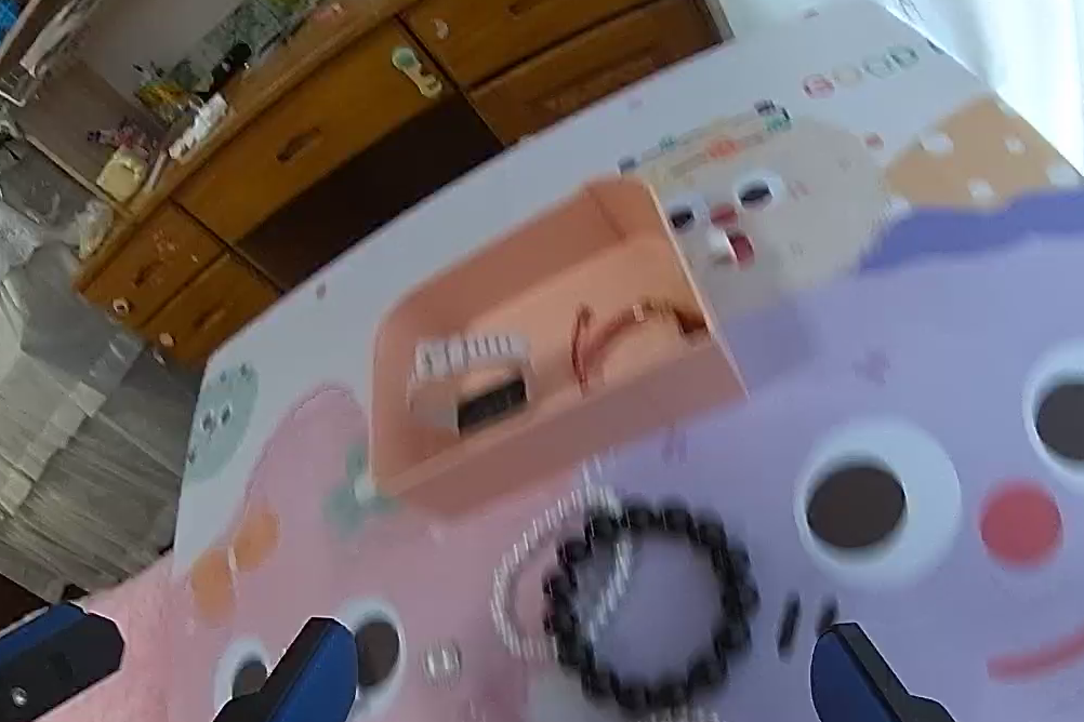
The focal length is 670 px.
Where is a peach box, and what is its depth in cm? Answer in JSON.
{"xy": [606, 246], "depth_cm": 36.5}
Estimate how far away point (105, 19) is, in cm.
93.5
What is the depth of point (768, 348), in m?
0.296
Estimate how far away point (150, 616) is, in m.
0.687
